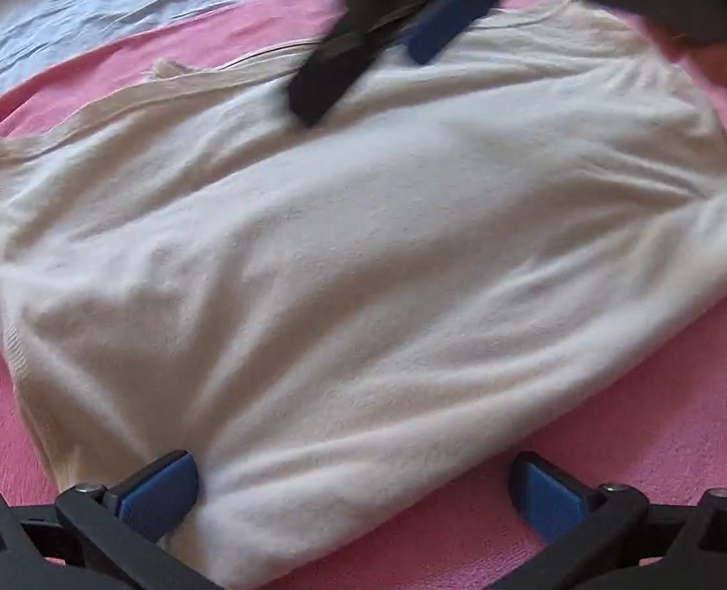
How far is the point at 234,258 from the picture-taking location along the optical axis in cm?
16.2

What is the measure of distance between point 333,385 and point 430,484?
41 millimetres

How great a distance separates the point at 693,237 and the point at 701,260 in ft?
0.049

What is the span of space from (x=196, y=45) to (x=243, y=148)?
0.507 feet

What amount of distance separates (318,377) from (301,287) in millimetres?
30

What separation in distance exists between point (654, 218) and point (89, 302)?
232mm

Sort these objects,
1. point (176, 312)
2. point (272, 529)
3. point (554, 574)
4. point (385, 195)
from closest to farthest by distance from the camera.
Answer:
point (554, 574)
point (272, 529)
point (176, 312)
point (385, 195)

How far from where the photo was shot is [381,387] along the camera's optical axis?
14.3 centimetres

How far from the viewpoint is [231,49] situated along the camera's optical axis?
11.16 inches

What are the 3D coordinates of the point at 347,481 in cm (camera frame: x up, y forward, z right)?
(-4.9, 12.2, -0.4)

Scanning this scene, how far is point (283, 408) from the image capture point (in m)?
0.139

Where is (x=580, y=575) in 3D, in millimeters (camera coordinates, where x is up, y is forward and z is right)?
(-43, 63, 35)

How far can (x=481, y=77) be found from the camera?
24.3cm

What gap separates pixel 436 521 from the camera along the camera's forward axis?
12.8 centimetres

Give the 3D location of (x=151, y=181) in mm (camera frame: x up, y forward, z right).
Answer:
(50, 190, -89)

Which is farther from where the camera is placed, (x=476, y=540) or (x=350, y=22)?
(x=476, y=540)

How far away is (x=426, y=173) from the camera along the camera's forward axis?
19.3 cm

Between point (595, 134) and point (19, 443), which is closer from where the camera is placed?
point (19, 443)

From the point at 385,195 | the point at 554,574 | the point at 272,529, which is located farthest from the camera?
the point at 385,195

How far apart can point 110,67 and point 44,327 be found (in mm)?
236

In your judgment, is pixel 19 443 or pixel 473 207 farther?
pixel 473 207

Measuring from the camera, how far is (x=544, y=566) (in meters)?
0.064

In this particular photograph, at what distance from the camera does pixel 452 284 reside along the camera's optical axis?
16.6 cm
